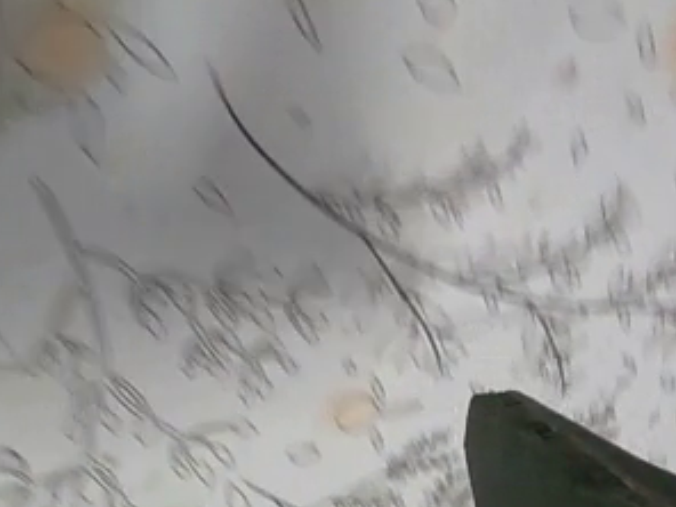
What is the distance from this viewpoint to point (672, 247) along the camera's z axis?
0.638 feet

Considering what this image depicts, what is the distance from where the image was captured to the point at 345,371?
177mm

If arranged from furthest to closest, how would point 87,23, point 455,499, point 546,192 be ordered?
1. point 455,499
2. point 546,192
3. point 87,23

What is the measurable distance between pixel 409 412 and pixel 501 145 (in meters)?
0.058

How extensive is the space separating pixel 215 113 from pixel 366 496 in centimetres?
9.4

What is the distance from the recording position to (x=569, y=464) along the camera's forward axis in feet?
0.370

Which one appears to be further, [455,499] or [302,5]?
[455,499]

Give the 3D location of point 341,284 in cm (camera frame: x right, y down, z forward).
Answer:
(0.0, 0.6, 16.7)

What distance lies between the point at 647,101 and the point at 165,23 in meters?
0.093

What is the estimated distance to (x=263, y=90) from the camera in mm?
145

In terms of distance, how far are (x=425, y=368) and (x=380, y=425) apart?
15 millimetres

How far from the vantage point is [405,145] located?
6.28 inches

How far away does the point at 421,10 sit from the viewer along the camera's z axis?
0.493 feet

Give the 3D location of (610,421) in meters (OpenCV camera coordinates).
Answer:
(0.062, 0.039, 0.211)

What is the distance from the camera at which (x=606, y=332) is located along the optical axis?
0.198 m

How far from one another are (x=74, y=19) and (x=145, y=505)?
96 mm

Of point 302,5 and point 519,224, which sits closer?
point 302,5

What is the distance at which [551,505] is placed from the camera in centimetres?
11.8

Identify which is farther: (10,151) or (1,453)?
(1,453)

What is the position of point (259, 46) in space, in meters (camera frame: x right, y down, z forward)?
(-0.013, -0.033, 0.142)

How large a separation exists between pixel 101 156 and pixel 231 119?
0.072 feet

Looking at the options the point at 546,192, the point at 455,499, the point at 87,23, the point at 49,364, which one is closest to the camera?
the point at 87,23

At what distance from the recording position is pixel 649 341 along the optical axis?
0.670ft
